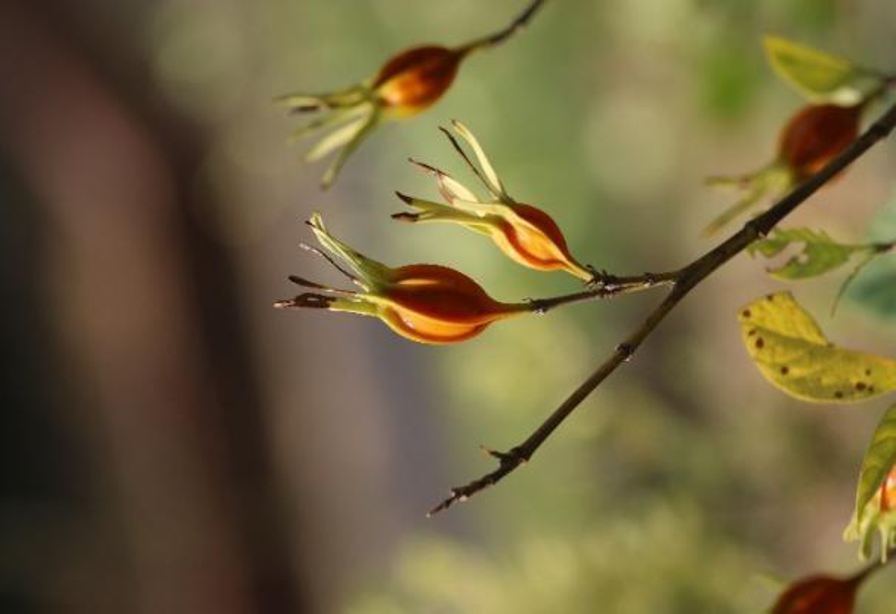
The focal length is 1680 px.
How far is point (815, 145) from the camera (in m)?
0.272
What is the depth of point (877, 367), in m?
0.220
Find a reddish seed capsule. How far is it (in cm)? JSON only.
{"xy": [405, 295], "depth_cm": 21.6}
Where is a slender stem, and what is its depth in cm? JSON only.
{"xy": [606, 289], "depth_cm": 20.6}
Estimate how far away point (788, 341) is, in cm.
22.3
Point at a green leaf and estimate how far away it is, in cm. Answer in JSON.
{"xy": [819, 73], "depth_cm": 28.9}
